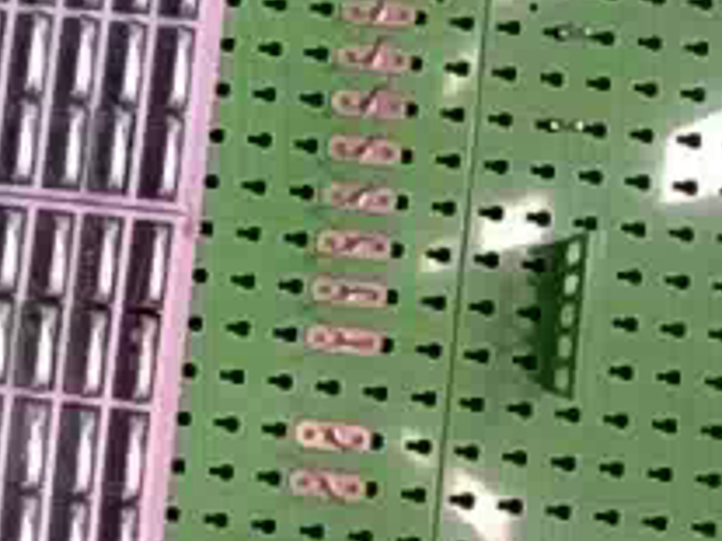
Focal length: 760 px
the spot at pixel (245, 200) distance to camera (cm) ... 78.6
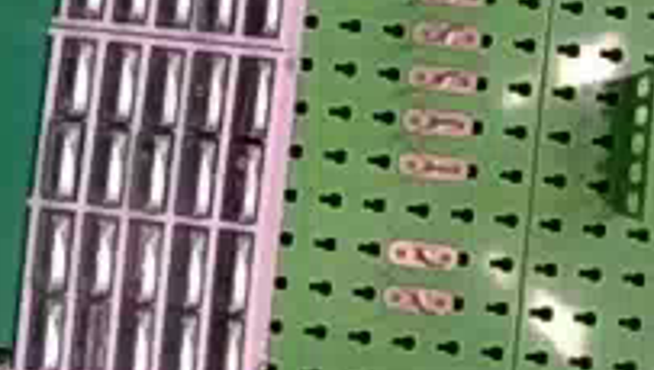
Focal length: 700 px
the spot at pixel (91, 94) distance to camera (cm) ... 64.1
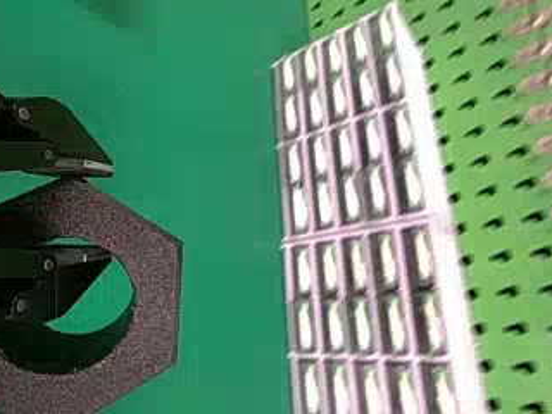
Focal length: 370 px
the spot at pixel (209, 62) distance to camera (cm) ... 52.8
